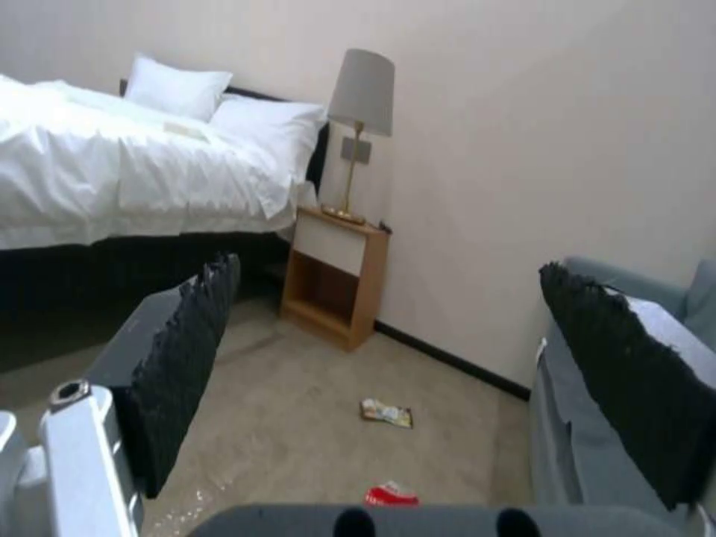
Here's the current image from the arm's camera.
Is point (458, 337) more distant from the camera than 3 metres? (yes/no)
no

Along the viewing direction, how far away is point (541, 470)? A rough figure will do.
Point (541, 470) lies at roughly 1.0 metres from the camera.

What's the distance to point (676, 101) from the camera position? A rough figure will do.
The camera is separated from point (676, 101) by 1.5 metres.

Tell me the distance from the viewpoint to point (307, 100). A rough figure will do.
Along the camera's viewing axis, point (307, 100) is 2.1 metres out.

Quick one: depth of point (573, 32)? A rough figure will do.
The distance from the camera to point (573, 32) is 1.6 metres.

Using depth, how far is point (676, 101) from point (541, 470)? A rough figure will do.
A straight line from point (676, 101) to point (541, 470) would be 1.3 metres long.

